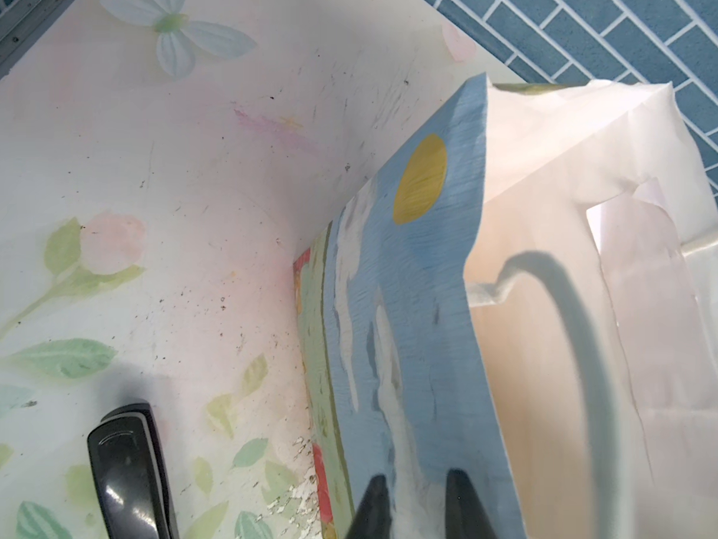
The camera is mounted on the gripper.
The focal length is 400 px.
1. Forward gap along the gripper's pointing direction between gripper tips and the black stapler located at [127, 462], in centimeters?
The black stapler located at [127, 462]: 10.5 centimeters.
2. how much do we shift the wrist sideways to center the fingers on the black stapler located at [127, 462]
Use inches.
About 6.8 inches left.
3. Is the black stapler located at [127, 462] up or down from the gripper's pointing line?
It's down in the gripper's frame.
